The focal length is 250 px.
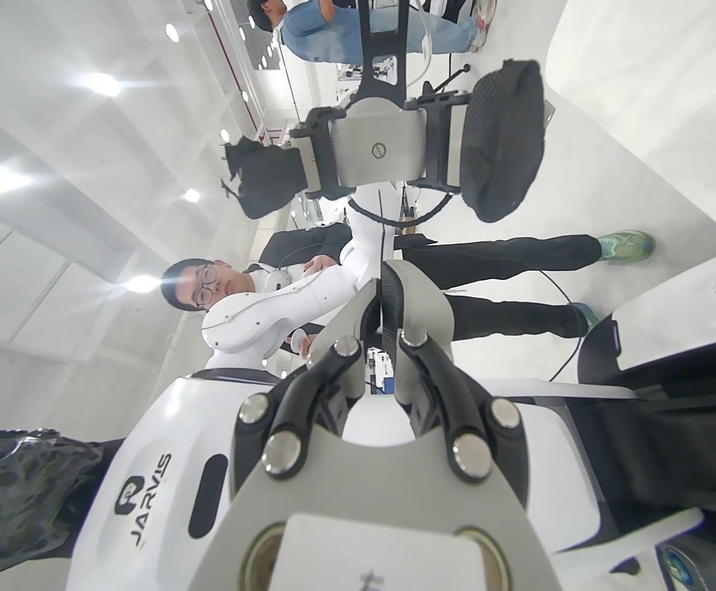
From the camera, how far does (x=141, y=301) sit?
3.59 meters

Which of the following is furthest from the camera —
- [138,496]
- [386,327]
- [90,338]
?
[90,338]

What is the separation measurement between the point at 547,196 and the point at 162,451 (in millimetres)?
1735

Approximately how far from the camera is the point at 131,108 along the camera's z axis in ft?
11.10

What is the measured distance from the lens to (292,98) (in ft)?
18.70

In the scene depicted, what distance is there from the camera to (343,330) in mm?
98

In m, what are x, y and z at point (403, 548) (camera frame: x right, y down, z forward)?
(0.004, 0.049, 0.045)

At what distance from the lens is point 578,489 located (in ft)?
1.01

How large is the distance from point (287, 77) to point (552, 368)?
687.2 centimetres

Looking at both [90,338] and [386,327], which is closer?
[386,327]

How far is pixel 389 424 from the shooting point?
13.35 inches

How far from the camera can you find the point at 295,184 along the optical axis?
0.466 feet

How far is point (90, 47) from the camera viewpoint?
9.621 feet

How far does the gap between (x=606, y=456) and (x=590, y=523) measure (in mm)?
325

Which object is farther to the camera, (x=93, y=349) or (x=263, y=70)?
(x=263, y=70)

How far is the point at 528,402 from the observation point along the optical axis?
42.2 centimetres

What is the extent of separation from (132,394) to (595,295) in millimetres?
5266

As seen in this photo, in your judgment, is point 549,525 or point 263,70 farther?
point 263,70

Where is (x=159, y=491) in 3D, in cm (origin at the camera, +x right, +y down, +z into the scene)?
(-23.3, 22.7, 26.2)

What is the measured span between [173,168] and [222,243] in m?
1.42

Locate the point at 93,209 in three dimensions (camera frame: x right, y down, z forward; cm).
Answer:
(-356.1, -82.9, 309.5)

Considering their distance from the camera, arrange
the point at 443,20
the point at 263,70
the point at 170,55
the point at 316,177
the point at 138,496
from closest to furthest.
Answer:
the point at 316,177, the point at 138,496, the point at 443,20, the point at 170,55, the point at 263,70

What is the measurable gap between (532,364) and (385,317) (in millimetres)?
1621
